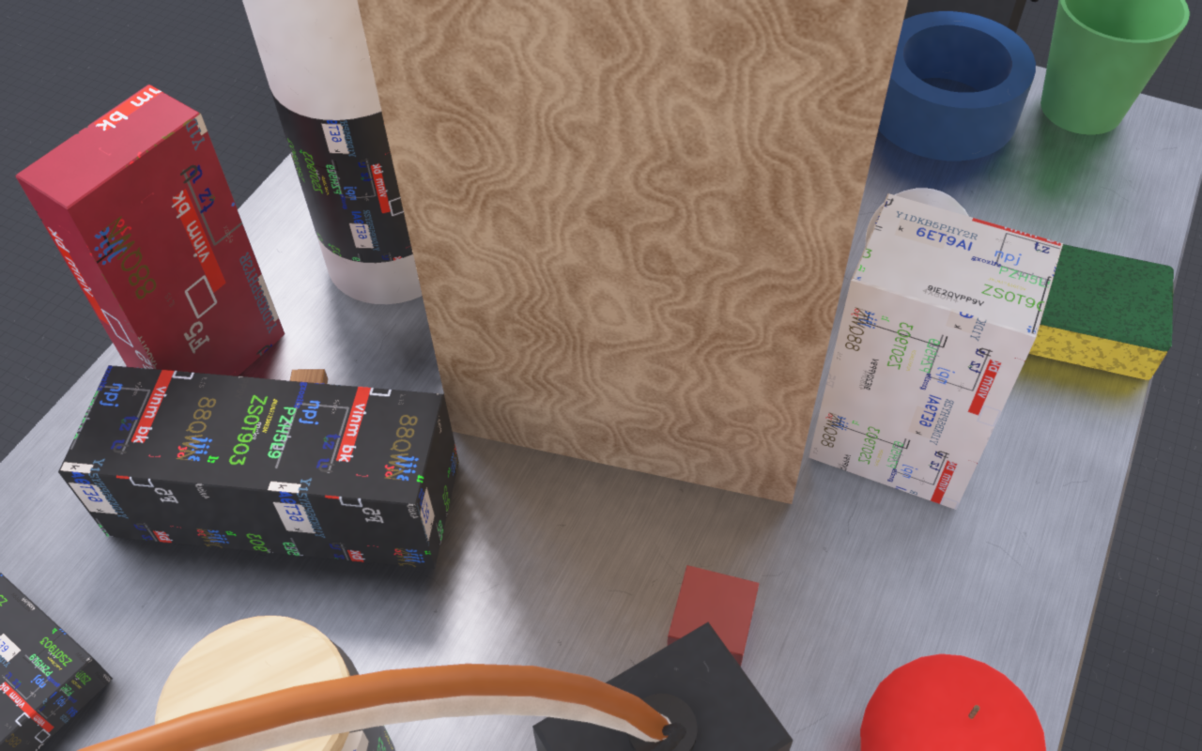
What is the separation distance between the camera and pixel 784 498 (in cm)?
64.5

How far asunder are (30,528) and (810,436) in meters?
0.45

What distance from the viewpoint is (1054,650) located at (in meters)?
0.59

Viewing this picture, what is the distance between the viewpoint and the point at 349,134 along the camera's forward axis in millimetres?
627

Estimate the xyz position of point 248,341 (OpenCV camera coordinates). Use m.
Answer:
(-0.218, -0.021, 0.701)

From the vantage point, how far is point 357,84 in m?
0.60

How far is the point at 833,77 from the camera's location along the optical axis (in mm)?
412

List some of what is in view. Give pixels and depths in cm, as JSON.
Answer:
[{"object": "sponge", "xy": [1107, 313], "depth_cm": 68.2}, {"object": "cup", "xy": [1104, 64], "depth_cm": 76.9}]

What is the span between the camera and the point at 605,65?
1.427 feet

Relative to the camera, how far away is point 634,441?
0.64m

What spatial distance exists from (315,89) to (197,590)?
279 millimetres

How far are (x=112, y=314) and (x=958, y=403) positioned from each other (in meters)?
0.45

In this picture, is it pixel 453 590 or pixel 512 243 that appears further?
pixel 453 590

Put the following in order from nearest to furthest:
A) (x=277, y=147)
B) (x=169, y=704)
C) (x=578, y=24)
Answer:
(x=578, y=24)
(x=169, y=704)
(x=277, y=147)

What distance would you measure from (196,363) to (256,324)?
46mm

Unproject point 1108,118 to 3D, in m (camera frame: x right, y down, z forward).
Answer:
(0.363, -0.184, 0.813)

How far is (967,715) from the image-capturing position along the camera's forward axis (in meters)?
0.50

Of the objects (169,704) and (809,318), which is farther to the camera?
(809,318)
